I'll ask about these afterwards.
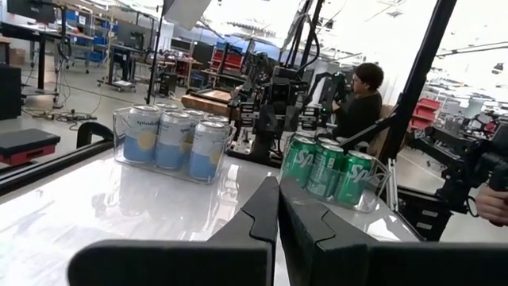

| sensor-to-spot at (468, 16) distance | 3.73 m. |
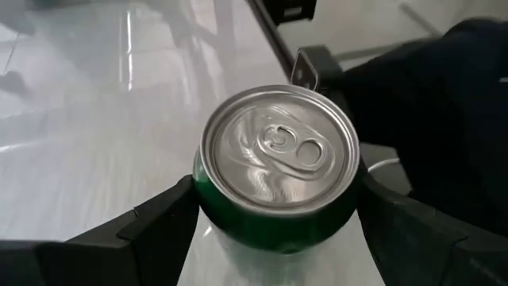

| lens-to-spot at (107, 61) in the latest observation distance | 0.30 m. |
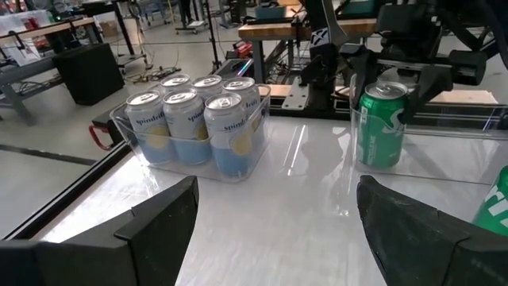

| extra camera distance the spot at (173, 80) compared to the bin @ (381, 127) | 0.13 m. |
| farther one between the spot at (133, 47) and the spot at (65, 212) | The spot at (133, 47). |
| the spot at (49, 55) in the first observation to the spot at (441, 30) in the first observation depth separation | 3.44 m. |
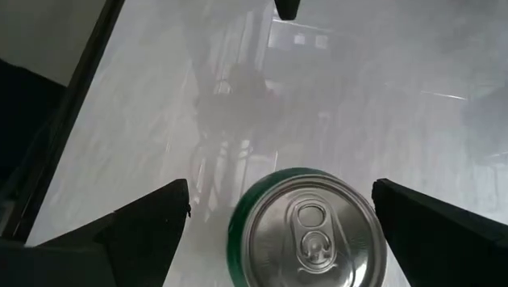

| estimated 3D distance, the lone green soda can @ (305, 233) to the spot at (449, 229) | 0.05 m. |
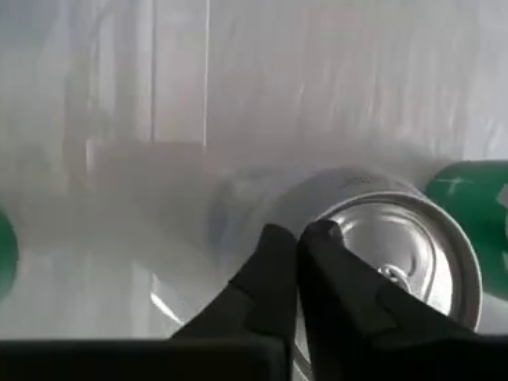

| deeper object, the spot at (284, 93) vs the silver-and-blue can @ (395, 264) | The spot at (284, 93). |
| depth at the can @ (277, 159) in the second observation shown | 0.09 m. |
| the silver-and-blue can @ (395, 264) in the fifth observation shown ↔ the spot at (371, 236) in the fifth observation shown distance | 0.01 m. |
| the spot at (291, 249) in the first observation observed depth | 0.08 m. |
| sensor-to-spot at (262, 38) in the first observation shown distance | 4.48 m. |
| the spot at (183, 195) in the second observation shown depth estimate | 0.09 m. |
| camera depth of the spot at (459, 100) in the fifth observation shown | 0.25 m. |
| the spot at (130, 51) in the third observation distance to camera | 4.21 m. |
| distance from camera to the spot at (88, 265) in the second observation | 0.05 m. |
